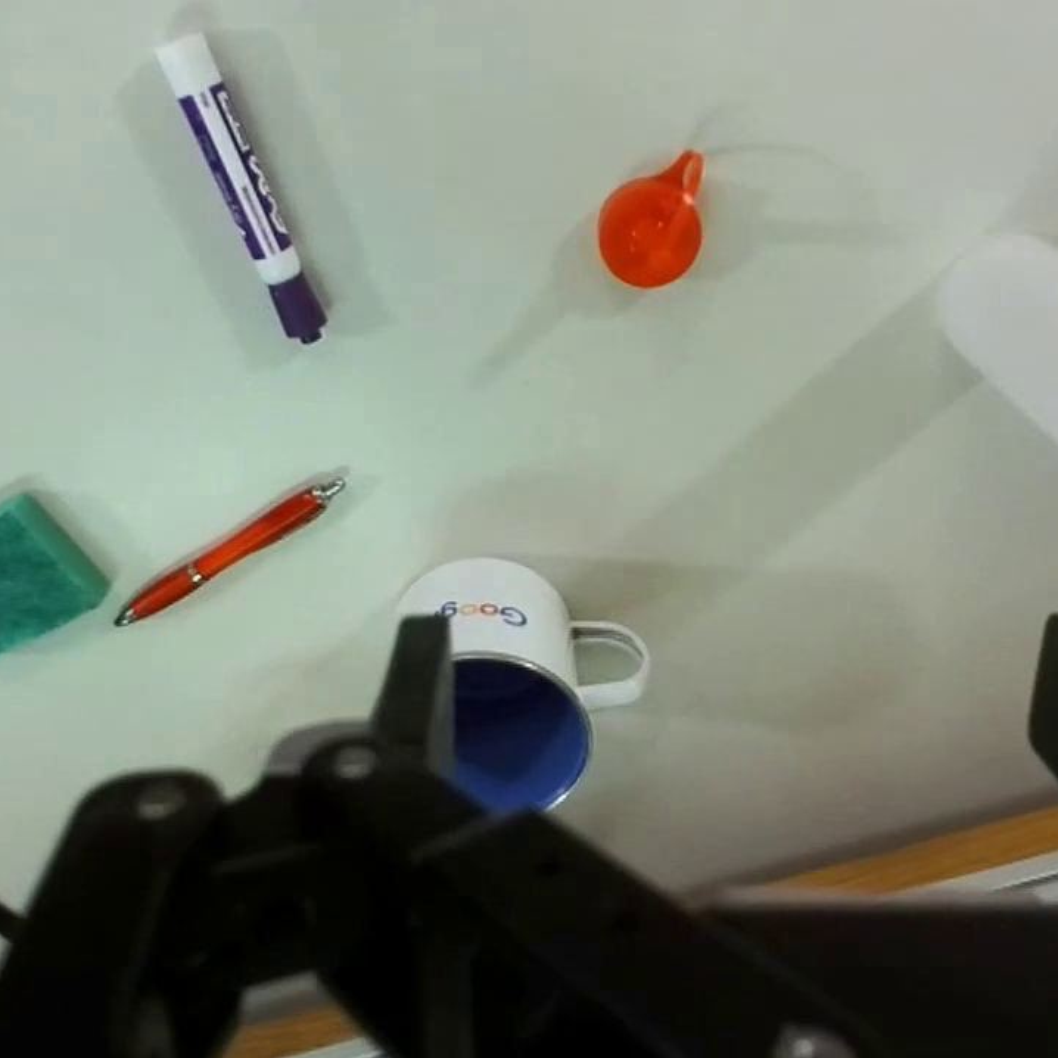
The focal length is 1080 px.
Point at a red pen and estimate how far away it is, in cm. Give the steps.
Location: (230, 553)
Endpoints: (116, 620), (345, 482)
Apparent size = sqrt((345 - 116)**2 + (620 - 482)**2) = 267 px
True size ~ 13.0 cm
Depth = focal length * true size / apparent size = 1080 * 13.0 / 267 = 52.6 cm
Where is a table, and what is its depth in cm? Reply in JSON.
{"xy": [27, 223], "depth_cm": 42.9}
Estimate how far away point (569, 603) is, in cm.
53.0
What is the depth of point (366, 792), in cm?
11.0
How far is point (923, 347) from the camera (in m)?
0.47
